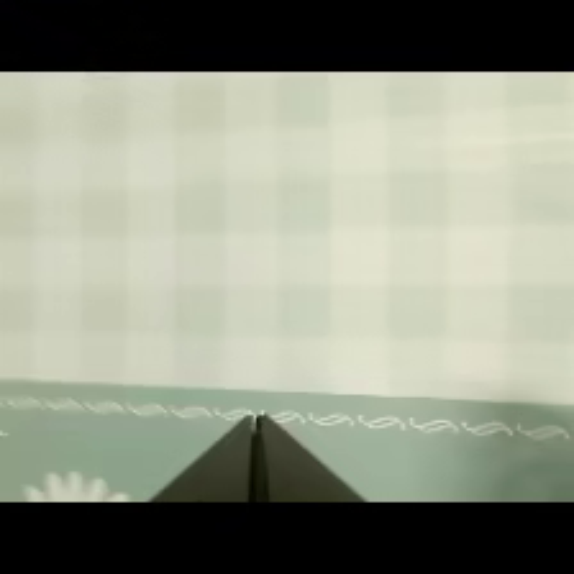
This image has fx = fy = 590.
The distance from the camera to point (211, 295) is 46.9 cm.
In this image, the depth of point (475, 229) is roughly 41.8 cm.
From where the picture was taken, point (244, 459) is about 15.7 cm away.
